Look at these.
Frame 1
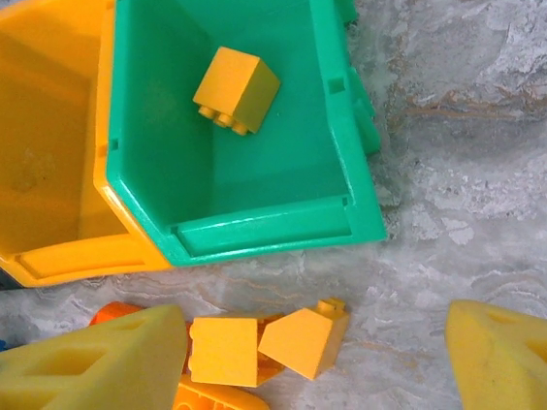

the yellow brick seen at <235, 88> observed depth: 22 cm
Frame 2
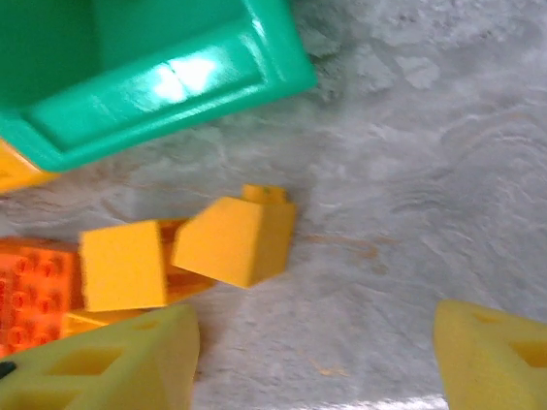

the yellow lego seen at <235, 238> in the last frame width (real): 4 cm
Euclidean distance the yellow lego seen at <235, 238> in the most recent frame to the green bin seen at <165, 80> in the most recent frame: 6 cm
